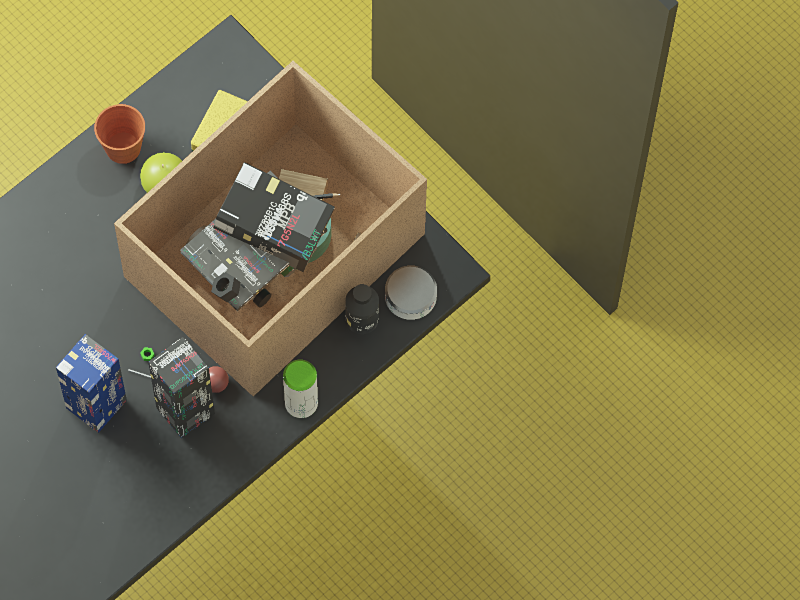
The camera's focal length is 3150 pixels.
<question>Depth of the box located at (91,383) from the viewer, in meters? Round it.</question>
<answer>The depth is 4.9 m.</answer>
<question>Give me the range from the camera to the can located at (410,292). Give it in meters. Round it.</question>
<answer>Roughly 5.1 m.</answer>
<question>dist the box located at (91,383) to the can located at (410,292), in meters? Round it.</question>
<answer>Around 0.6 m, point to point.</answer>
